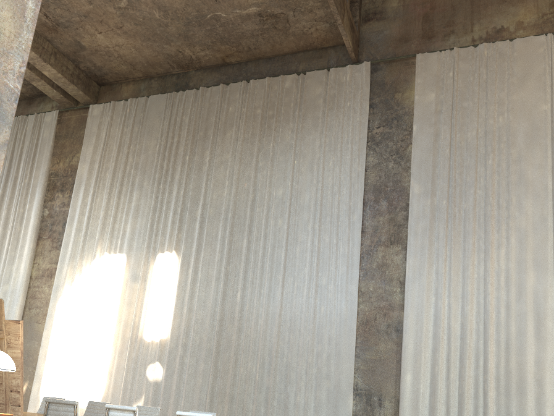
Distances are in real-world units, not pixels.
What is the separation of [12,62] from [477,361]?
838cm

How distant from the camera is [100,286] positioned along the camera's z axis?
12775mm

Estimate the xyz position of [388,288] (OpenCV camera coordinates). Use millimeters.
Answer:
(2158, 1566, 10398)

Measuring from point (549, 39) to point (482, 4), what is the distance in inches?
69.1

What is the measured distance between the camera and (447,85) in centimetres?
1138

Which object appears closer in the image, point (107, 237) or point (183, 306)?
point (183, 306)

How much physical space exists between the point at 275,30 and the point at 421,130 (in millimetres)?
4089

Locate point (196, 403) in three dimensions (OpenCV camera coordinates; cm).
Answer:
(-167, 400, 1079)

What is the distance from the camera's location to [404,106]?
11773 mm

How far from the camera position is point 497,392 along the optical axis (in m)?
8.87

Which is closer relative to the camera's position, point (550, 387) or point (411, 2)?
point (550, 387)

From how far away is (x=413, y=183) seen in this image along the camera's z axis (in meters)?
10.9

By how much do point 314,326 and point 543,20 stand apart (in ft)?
25.0

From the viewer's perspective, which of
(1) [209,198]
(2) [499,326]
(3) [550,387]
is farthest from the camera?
(1) [209,198]

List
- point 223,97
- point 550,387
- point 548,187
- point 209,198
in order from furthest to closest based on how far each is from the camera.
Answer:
point 223,97
point 209,198
point 548,187
point 550,387

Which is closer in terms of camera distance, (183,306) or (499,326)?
(499,326)

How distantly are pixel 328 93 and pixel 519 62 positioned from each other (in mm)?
3879

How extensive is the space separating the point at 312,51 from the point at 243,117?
2236mm

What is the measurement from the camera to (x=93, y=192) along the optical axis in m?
14.0

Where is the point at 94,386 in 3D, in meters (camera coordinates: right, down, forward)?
(-4.12, 4.00, 11.86)

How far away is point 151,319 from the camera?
1199 cm

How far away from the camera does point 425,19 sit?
1238cm

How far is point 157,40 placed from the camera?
13.5m
